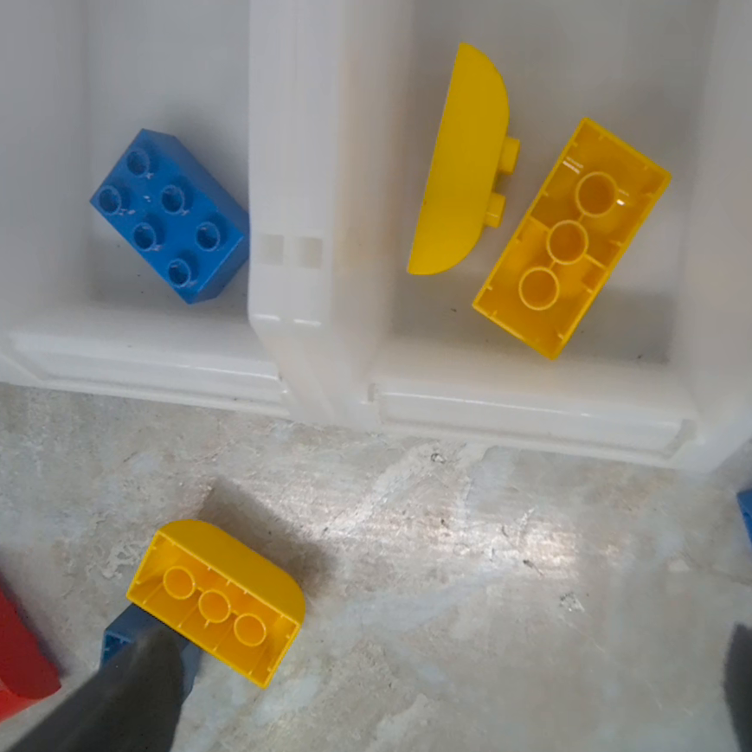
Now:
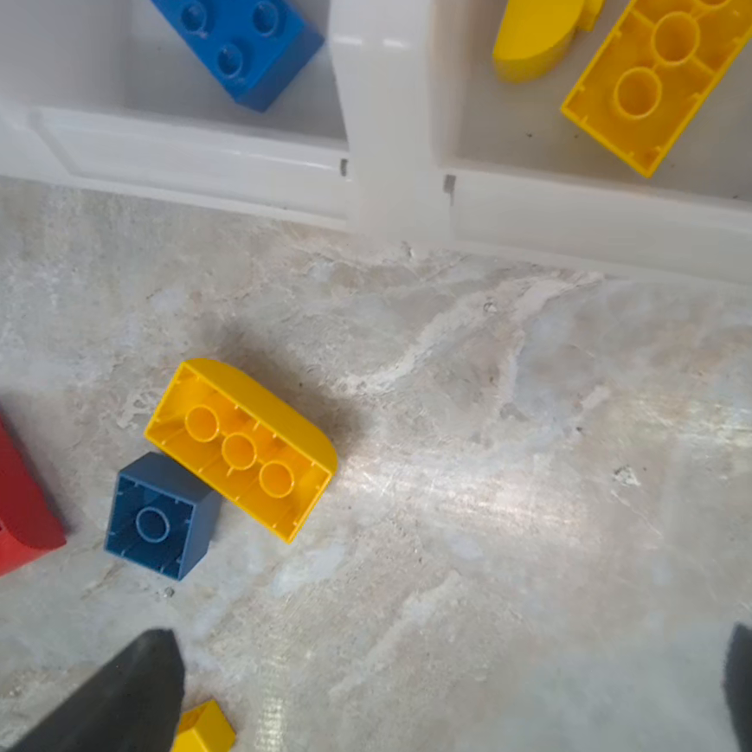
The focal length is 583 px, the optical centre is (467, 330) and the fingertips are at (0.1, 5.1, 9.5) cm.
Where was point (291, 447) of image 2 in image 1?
[261, 601]
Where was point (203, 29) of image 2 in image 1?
[155, 244]
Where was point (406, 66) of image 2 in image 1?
[316, 334]
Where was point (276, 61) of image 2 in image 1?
[220, 268]
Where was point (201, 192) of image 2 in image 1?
[160, 389]
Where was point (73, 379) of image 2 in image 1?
[60, 535]
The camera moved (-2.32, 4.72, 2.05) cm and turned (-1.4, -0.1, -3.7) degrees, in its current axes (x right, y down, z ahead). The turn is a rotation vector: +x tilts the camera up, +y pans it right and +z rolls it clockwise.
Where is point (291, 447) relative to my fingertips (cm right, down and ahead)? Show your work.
Match in image 1: (261, 601)
Lens distortion: small, but non-square pixels can throw off triangulation
Depth by eye ≈ 19.9 cm
Right of the camera ≈ -6.0 cm
Down from the camera ≈ 3.7 cm
From the fingertips = (right, down, depth) - fingertips = (-6.0, 3.7, 19.9) - (0.1, 5.1, 9.5) = (-6.1, -1.4, 10.4) cm
Would the fingertips close on that exact spot? no
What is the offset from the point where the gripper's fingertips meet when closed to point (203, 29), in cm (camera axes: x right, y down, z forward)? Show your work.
Match in image 1: (155, 244)
Lens distortion: small, but non-square pixels can throw off triangulation
Depth by eye ≈ 17.6 cm
Right of the camera ≈ -8.0 cm
Down from the camera ≈ -8.5 cm
From the fingertips = (right, down, depth) - fingertips = (-8.0, -8.5, 17.6) - (0.1, 5.1, 9.5) = (-8.1, -13.6, 8.1) cm
Would the fingertips close on that exact spot? no
